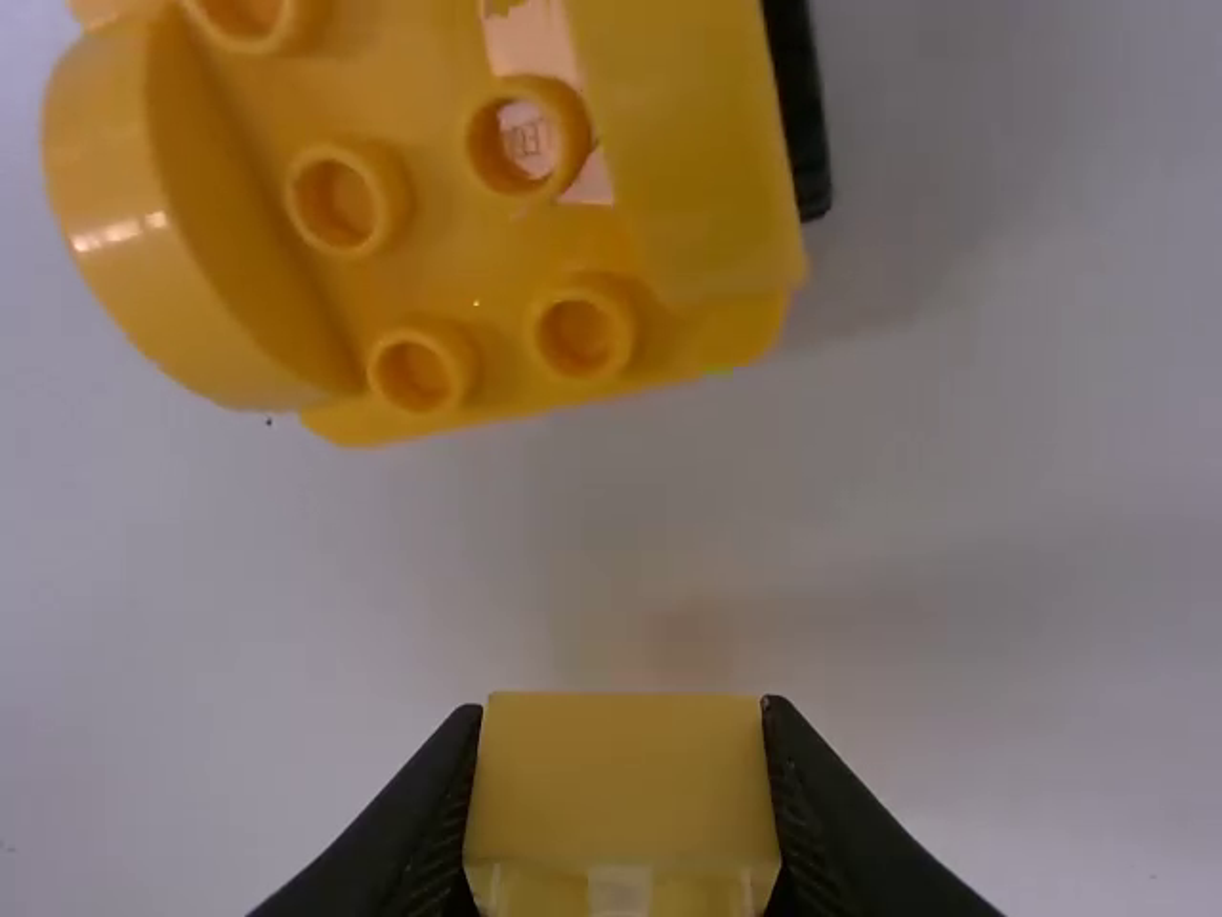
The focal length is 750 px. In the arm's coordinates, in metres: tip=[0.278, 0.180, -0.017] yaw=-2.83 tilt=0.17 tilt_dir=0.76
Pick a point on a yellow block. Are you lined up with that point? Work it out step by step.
Yellow block: at (621, 784)
Going straight down, the gripper lands at: (638, 636)
Error right in the image ≈ 0.002 m
Error up in the image ≈ 0.010 m (measured in the arm's xy plane; from this camera angle, the point appears below the landing spot)
Image right, in the arm's axes = (cos(yaw), sin(yaw)) = (cos(-2.83), sin(-2.83)) = (-0.952, -0.307)
Image up, in the arm's axes = (-sin(yaw), cos(yaw)) = (0.307, -0.952)
Move = error right * image right + error up * image up = 0.002 * (-0.952, -0.307) + 0.010 * (0.307, -0.952) = (0.001, -0.010) m
Goal = tip + move = (0.278, 0.180) + (0.001, -0.010) = (0.279, 0.170) m
Distance to move = sqrt(0.001^2 + (-0.010)^2) = 0.010 m
Lined up (within 0.02 m)? 0.010 < 0.02, so yes
